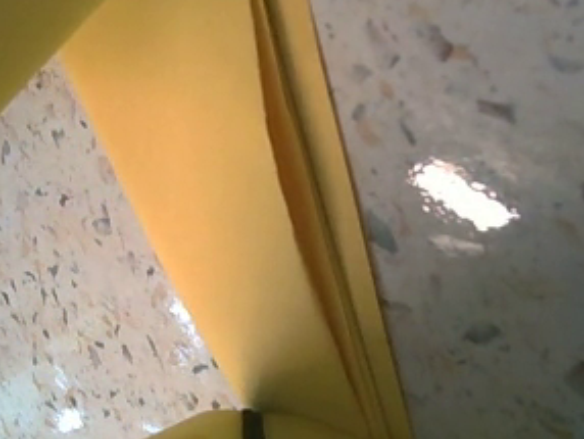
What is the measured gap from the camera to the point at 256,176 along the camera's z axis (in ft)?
0.276

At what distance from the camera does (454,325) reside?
0.073m

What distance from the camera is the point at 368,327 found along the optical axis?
0.080m

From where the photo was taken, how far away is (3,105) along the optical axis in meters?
0.064

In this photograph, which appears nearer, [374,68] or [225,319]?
[374,68]

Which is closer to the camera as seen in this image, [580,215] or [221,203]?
[580,215]

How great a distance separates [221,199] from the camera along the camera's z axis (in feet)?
0.292

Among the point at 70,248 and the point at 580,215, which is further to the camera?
the point at 70,248

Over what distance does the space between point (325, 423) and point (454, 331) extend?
0.84 inches

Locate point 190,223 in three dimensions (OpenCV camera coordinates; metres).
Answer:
(-0.012, 0.000, 0.094)

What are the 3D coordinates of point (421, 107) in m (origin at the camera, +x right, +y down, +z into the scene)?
(0.011, -0.010, 0.068)

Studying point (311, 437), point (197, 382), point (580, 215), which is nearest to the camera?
point (580, 215)

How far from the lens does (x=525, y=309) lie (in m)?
0.068

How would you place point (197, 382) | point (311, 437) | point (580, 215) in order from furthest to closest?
point (197, 382)
point (311, 437)
point (580, 215)

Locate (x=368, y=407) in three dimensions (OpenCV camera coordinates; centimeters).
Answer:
(0.8, 1.9, 8.3)

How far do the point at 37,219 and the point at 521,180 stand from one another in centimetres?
8.4

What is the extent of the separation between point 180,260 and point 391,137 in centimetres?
3.7

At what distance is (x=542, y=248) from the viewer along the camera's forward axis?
65mm

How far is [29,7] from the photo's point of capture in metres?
0.064

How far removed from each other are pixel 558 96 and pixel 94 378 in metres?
0.089

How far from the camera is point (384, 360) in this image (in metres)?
0.080

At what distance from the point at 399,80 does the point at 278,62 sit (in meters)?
0.014
